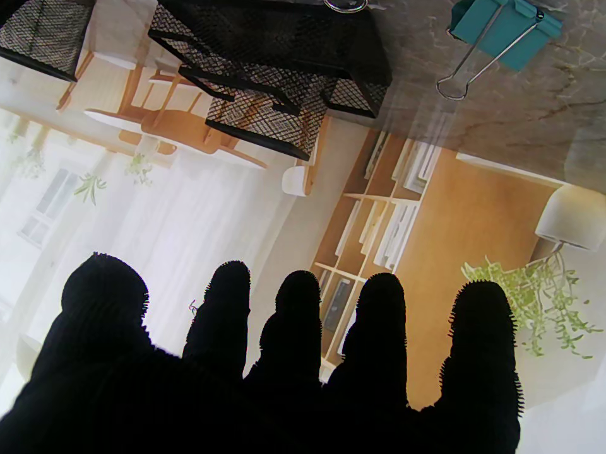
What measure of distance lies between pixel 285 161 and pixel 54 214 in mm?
444

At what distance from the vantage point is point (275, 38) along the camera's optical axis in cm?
27.1

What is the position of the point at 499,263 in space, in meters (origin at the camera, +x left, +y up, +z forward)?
(-0.266, -0.050, 0.480)

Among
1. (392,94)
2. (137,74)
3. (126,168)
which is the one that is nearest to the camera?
(392,94)

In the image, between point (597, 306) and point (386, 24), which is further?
point (597, 306)

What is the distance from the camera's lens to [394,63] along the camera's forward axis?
30.1cm

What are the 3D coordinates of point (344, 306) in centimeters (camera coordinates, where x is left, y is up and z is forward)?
(-5.9, -11.3, 48.9)

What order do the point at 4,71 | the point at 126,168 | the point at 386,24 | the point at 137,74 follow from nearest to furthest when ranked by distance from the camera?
the point at 386,24
the point at 126,168
the point at 137,74
the point at 4,71

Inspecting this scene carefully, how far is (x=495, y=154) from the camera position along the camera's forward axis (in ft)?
1.493

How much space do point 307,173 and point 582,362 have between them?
444 mm

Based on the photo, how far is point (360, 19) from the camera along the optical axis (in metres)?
0.246

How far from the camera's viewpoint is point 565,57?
21.8cm

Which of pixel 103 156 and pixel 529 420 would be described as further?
pixel 103 156

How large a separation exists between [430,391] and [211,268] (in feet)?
1.169

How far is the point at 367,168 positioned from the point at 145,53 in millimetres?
403

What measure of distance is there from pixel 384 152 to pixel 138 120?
1.464 feet

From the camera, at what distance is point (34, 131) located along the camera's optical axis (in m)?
0.690

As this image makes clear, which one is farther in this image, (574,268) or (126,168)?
(126,168)

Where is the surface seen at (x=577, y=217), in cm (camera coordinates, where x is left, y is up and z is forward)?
(-35.7, 1.2, 46.4)

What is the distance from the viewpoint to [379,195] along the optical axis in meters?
0.513

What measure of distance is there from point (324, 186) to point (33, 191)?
0.572m

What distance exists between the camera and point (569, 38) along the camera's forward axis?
0.659ft

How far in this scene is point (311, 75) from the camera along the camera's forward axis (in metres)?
0.278
